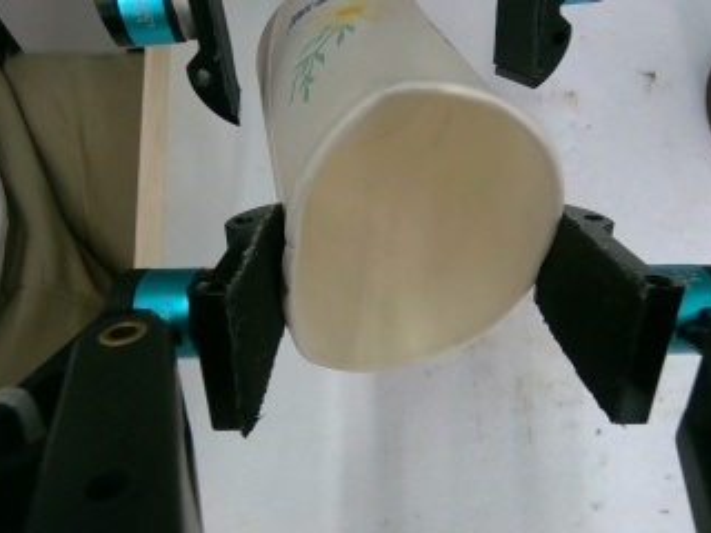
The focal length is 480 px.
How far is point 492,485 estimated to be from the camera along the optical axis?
210 millimetres

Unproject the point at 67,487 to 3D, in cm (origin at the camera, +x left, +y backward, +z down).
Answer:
(2.8, -4.8, 2.2)

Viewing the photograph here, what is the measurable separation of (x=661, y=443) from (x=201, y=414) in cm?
21.0

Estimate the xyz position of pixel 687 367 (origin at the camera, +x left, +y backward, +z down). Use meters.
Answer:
(-0.161, -0.226, 0.049)

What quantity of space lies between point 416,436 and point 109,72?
33.1 centimetres

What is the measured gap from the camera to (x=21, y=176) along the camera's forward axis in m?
0.304

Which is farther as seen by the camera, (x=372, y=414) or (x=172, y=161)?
(x=172, y=161)

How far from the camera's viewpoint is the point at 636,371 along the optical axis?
78 mm

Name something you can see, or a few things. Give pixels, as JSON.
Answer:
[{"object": "cup", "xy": [416, 254]}]

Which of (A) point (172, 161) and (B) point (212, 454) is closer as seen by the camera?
(B) point (212, 454)

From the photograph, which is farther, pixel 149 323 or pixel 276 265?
pixel 276 265

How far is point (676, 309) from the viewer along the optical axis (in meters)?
0.073

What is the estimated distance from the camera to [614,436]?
0.713ft

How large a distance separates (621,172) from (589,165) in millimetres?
17

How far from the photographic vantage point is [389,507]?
207 millimetres

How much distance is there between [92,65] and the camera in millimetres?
358

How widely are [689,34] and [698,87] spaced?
1.36 inches

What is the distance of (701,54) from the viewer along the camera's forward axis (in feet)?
0.874
